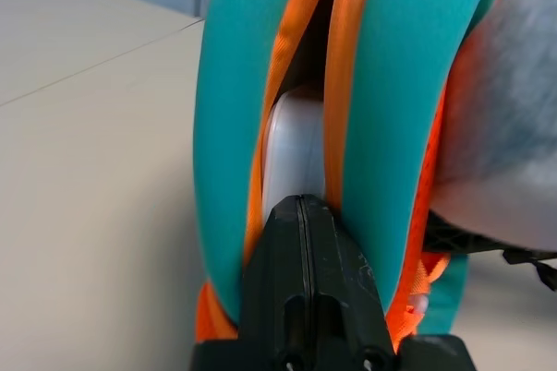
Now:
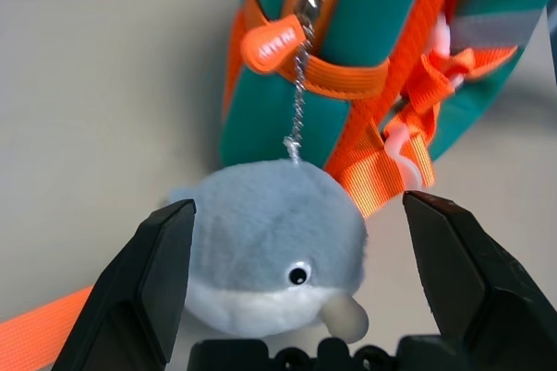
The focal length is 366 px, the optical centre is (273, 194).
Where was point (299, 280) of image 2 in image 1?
out of view
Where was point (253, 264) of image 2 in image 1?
out of view
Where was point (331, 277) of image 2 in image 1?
out of view
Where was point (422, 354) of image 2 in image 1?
on the gripper
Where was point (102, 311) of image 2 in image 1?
on the gripper
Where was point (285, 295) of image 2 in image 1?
out of view
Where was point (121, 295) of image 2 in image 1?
on the gripper
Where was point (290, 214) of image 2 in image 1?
out of view
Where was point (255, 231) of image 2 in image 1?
out of view
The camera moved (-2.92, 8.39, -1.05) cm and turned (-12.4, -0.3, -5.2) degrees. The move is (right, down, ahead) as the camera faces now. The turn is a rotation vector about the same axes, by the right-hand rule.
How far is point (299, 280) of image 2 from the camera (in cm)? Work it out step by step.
Same point in image 1: out of view, so can't triangulate
Depth by eye ≈ 12.8 cm
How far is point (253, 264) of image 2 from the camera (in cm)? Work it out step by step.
Same point in image 1: out of view, so can't triangulate
Depth by eye ≈ 12.7 cm
